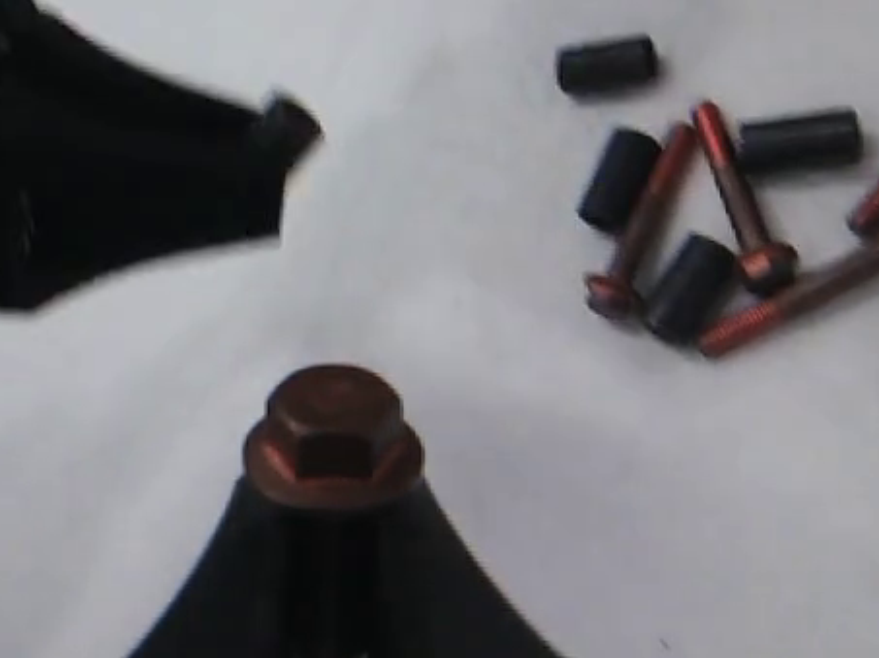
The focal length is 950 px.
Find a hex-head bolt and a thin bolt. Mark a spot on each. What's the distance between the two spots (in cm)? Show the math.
Hex-head bolt: at (769, 263), depth ≈ 28.9 cm
Thin bolt: at (614, 299), depth ≈ 31.0 cm
Gap across the image ≈ 4.2 cm
Depth gap = 31.0 - 28.9 = 2.1 cm
Total distance = sqrt(gap across the image^2 + depth gap^2) = sqrt(4.2^2 + 2.1^2) = 4.7 cm
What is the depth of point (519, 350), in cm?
33.7
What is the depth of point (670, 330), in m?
0.300
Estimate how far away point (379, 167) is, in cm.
40.1
